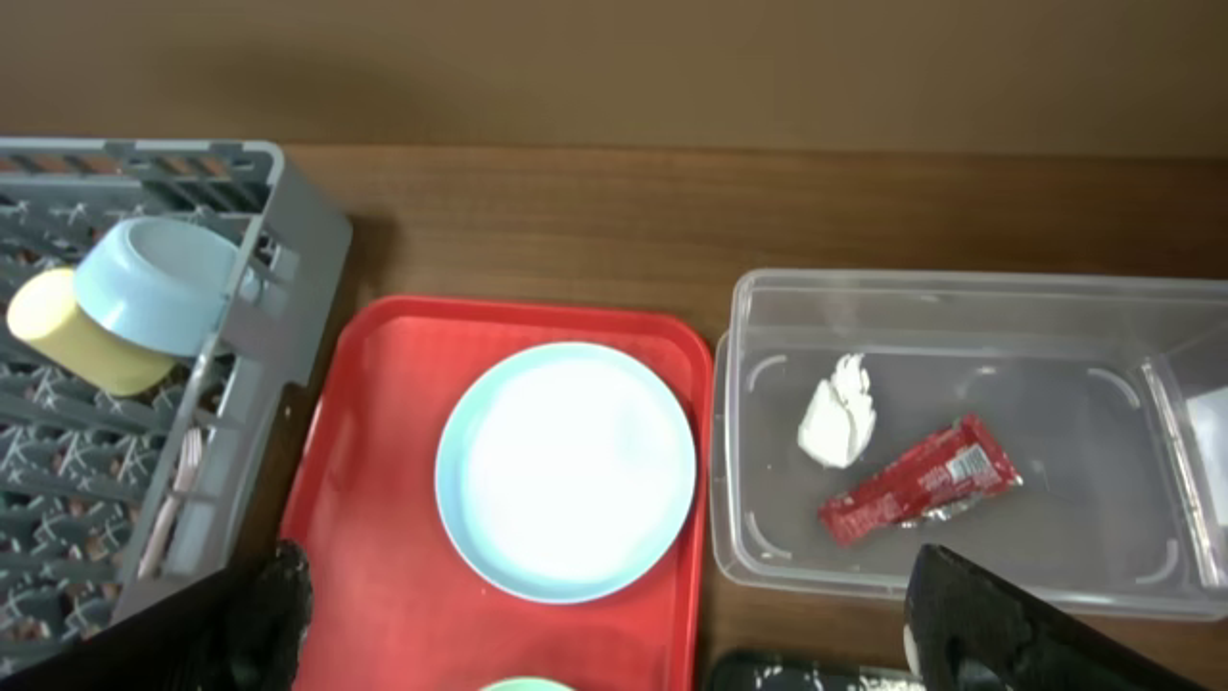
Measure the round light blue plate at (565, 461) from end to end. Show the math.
True span ≈ 18.5 cm
Opposite edges: (566, 344), (566, 603)
Span in the image = 603 − 344 = 259 px
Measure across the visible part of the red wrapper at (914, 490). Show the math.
True span ≈ 13.2 cm
Opposite edges: (833, 534), (999, 445)
Span in the image = √((999 − 833)² + (534 − 445)²) = 188 px
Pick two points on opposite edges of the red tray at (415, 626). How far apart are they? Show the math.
True span ≈ 30.3 cm
Opposite edges: (292, 494), (707, 494)
Span in the image = 707 − 292 = 415 px
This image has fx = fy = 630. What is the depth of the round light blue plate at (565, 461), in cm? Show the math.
Depth = focal length × true span / span in the image = 630 × 18.5 / 259 = 45.0 cm
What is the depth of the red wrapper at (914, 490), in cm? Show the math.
Depth = focal length × true span / span in the image = 630 × 13.2 / 188 = 44.2 cm
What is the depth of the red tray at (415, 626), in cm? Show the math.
Depth = focal length × true span / span in the image = 630 × 30.3 / 415 = 46.0 cm
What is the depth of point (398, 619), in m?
0.427
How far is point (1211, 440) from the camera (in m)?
0.396
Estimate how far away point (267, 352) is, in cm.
46.2
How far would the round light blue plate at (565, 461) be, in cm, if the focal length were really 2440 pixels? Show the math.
Depth = focal length × true span / span in the image = 2440 × 18.5 / 259 = 174.3 cm
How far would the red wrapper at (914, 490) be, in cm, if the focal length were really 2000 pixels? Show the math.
Depth = focal length × true span / span in the image = 2000 × 13.2 / 188 = 140.4 cm
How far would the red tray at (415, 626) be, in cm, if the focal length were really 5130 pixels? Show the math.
Depth = focal length × true span / span in the image = 5130 × 30.3 / 415 = 374.6 cm
